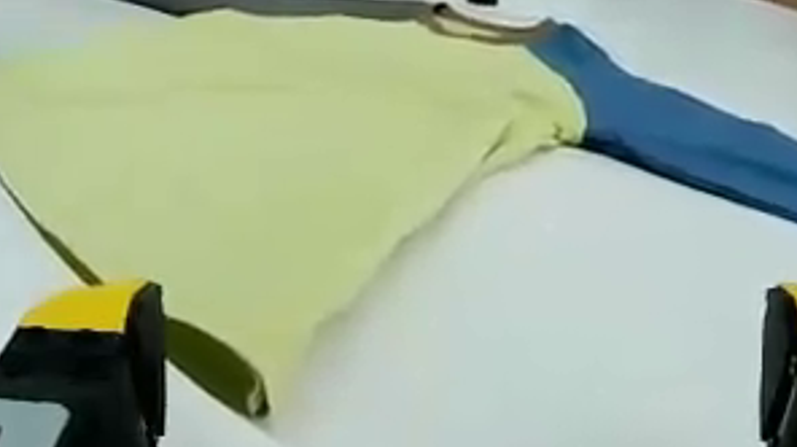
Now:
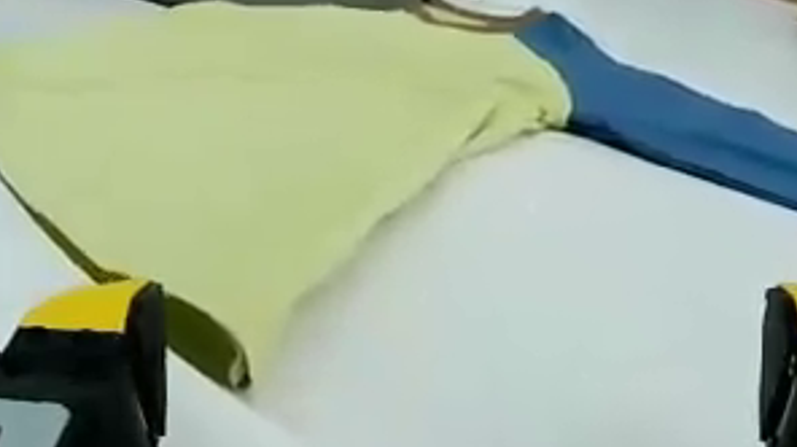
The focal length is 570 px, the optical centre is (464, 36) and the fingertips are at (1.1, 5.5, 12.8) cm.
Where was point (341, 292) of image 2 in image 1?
[359, 317]
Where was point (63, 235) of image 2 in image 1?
[73, 255]
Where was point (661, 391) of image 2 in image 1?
[678, 412]
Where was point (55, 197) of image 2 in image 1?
[65, 213]
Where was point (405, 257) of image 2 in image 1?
[421, 278]
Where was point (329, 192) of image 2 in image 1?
[346, 212]
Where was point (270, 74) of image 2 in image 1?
[282, 86]
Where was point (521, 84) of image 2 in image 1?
[535, 99]
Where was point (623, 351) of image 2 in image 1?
[641, 373]
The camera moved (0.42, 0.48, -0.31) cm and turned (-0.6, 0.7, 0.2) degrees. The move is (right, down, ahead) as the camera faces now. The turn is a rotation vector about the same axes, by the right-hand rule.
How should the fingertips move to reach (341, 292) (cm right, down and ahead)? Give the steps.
Same point in image 1: (359, 317)
Lens distortion: too large to triangulate
Estimated depth ≈ 16.8 cm
Right of the camera ≈ -4.0 cm
Down from the camera ≈ 8.3 cm
Offset = (right, down, depth) - fingertips = (-4.0, 8.3, 16.8) - (1.1, 5.5, 12.8) = (-5.1, 2.8, 4.0) cm
Is that point where the fingertips would close? no
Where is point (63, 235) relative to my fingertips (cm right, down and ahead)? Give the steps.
Same point in image 1: (73, 255)
Lens distortion: too large to triangulate
Estimated depth ≈ 15.9 cm
Right of the camera ≈ -14.5 cm
Down from the camera ≈ 7.2 cm
Offset = (right, down, depth) - fingertips = (-14.5, 7.2, 15.9) - (1.1, 5.5, 12.8) = (-15.6, 1.7, 3.1) cm
Is that point where the fingertips would close? no
